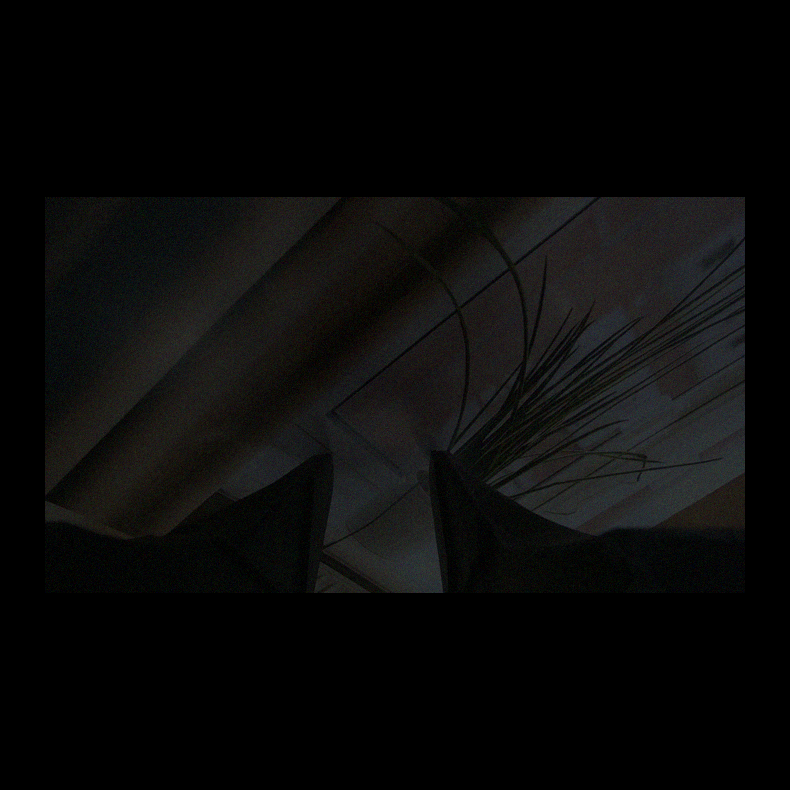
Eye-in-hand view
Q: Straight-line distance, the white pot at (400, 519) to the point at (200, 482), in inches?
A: 3.6 in
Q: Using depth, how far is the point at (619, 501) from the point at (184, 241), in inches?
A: 8.8 in
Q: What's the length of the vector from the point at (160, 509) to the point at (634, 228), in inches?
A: 8.5 in
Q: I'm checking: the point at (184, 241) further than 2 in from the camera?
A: Yes
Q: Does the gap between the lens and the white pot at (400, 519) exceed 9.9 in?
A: No
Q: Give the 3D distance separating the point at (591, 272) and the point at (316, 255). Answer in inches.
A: 3.7 in
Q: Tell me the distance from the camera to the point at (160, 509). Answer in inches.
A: 6.0 in
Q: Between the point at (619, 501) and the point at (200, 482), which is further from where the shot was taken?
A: The point at (619, 501)
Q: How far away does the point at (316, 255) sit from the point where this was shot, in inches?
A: 4.4 in
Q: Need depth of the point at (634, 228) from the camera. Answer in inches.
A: 4.7 in
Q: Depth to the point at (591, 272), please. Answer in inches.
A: 4.9 in
